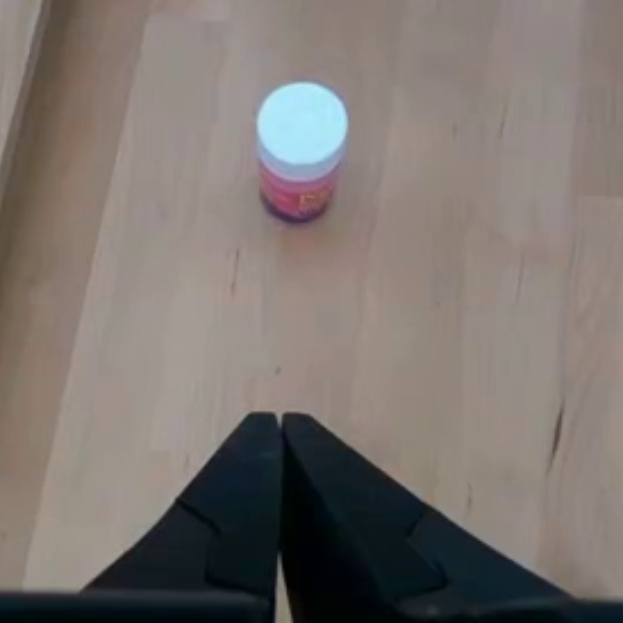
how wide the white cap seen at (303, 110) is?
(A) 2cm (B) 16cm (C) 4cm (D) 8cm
C
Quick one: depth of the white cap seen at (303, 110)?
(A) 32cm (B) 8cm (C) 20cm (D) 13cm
A
